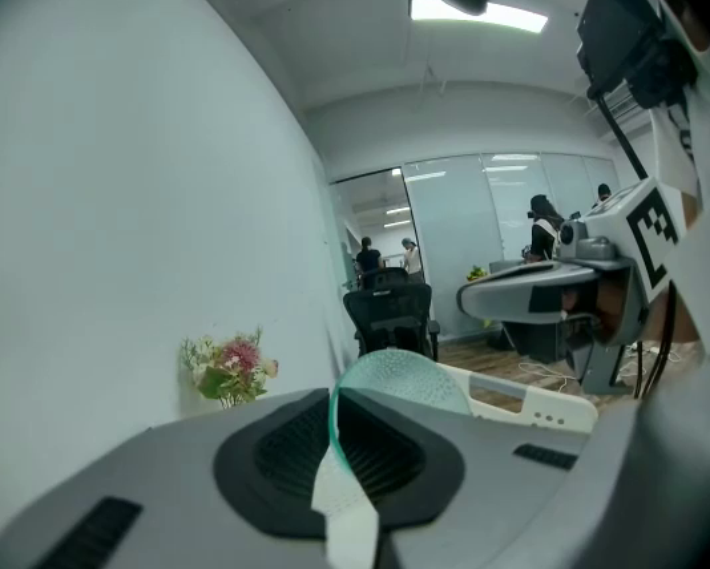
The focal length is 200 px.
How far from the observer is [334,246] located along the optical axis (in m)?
2.064

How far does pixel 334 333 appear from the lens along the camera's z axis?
1424 mm

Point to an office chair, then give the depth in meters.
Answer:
[388, 313], 1.194 meters

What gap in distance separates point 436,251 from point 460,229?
1.471 ft

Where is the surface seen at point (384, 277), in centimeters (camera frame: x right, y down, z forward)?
(17.5, -4.3, 117.2)

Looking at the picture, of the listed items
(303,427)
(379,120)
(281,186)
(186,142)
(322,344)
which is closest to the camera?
(303,427)

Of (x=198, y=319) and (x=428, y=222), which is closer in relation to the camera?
(x=198, y=319)

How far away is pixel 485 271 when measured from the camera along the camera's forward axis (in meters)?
2.394

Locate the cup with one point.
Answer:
[403, 376]

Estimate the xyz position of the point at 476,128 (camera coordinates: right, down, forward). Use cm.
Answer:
(174.9, -216.8, 221.2)

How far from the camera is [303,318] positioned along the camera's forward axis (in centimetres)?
92.9

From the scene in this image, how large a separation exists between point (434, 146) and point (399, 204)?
899 mm

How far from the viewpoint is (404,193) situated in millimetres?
2560

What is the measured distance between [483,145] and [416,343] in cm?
289.5

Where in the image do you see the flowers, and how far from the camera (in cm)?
[225,364], 26.3 cm

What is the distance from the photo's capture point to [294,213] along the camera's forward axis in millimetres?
1042

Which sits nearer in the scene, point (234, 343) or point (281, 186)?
point (234, 343)

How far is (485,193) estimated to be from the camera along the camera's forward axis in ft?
7.900

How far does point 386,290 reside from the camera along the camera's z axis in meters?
1.123

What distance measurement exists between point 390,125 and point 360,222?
1360 millimetres
